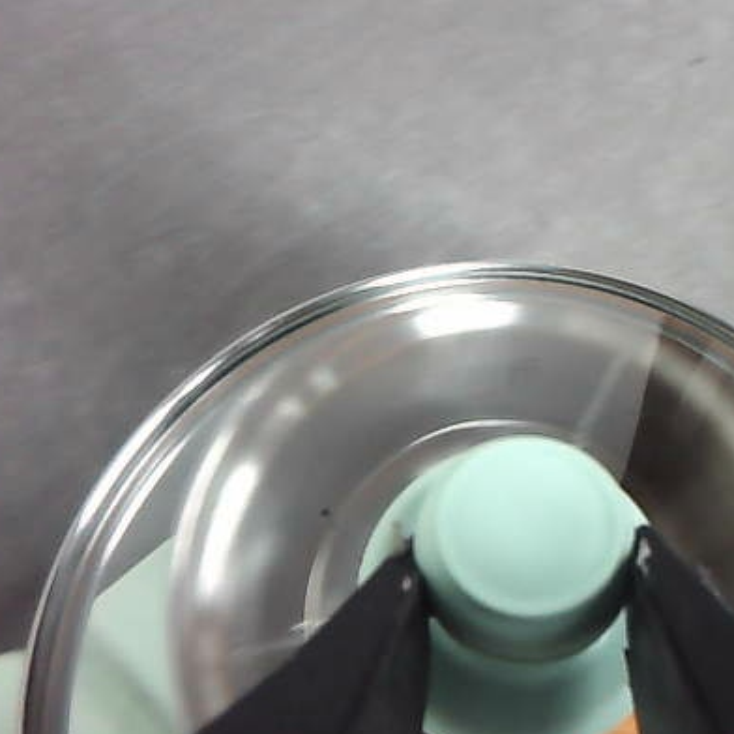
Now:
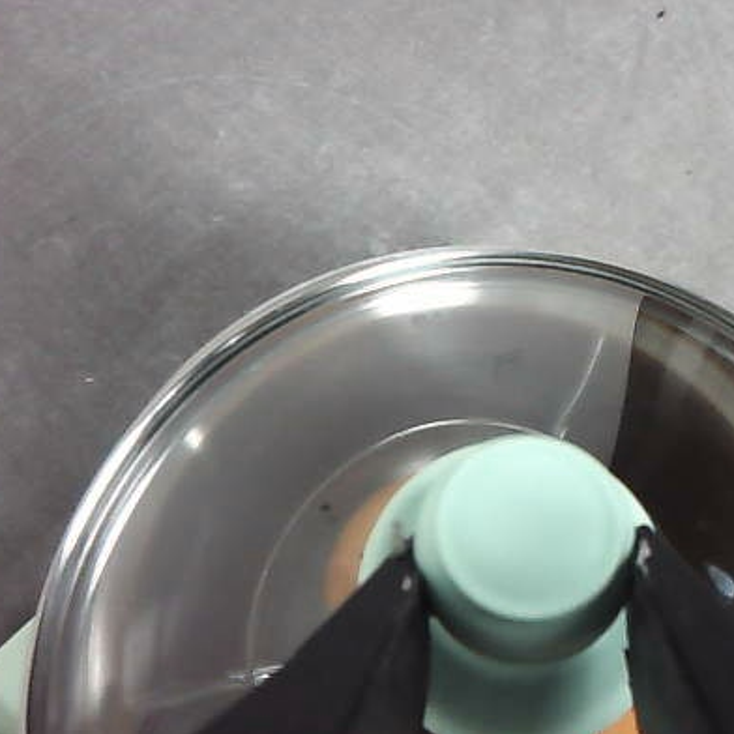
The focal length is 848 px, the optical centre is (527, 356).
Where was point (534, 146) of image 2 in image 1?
[575, 179]
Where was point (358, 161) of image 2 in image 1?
[419, 188]
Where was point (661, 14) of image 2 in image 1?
[700, 60]
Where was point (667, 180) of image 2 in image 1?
[695, 213]
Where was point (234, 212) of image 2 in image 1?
[310, 229]
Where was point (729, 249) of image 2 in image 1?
out of view
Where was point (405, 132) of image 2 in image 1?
[461, 162]
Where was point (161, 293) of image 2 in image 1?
[246, 297]
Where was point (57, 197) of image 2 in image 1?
[160, 211]
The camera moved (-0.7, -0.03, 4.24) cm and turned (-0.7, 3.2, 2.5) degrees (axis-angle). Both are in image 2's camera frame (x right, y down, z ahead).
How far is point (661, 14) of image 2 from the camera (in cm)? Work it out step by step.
Match in image 1: (700, 60)
Lens distortion: small
Without the rotation = (700, 60) rotated by (0.7, -3.2, -2.5) degrees = (639, 45)
Parallax in y = 45 - 14 = 31 px
Pixels from centre = 45 - 356 = -311 px
Depth = (focal length * move down - pixels from centre * move ahead) / parallax = (848 * (-0.03) - (-311) * 4.24) / 31 = (-25.44 - (-1318.64)) / 31 = 1293.2 / 31 = 41.7 cm
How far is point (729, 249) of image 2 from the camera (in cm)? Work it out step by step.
Match in image 1: out of view, so can't triangulate
Depth ≈ 36.6 cm
